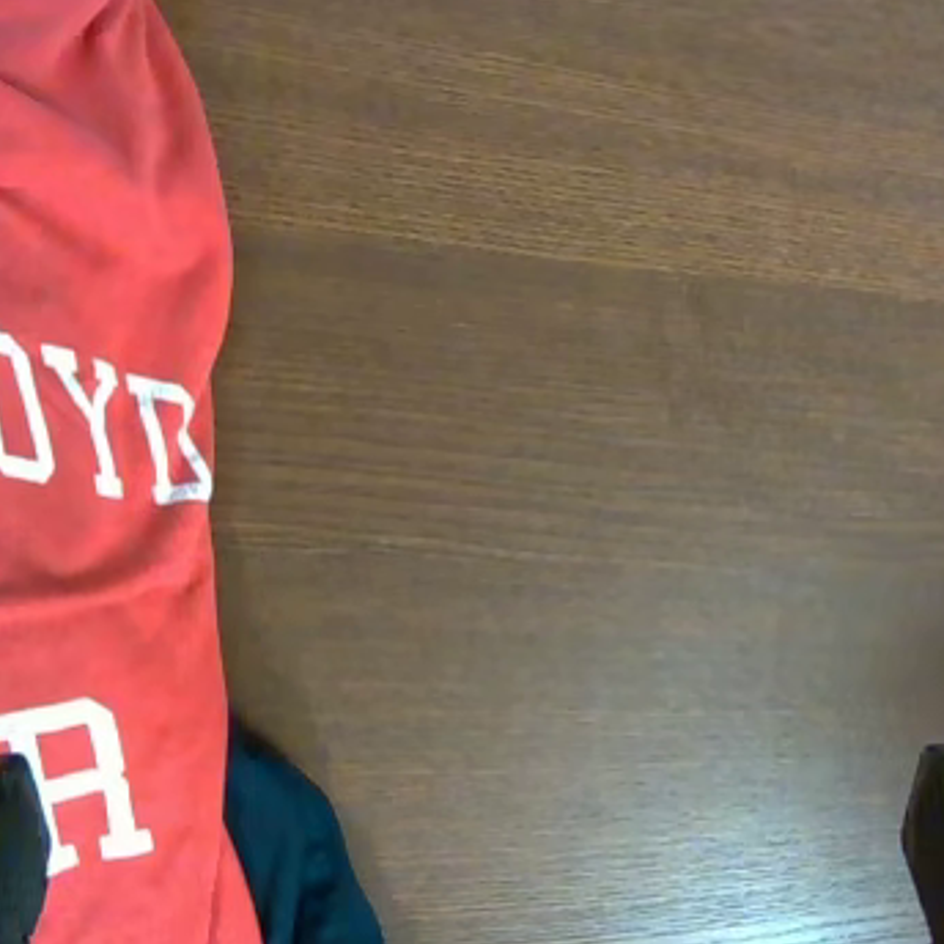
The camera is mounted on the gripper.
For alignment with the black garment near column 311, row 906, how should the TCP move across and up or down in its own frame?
Move the gripper 5.5 centimetres to the left and 17.8 centimetres down.
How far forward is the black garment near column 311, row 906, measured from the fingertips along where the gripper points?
12.8 centimetres from the fingertips.
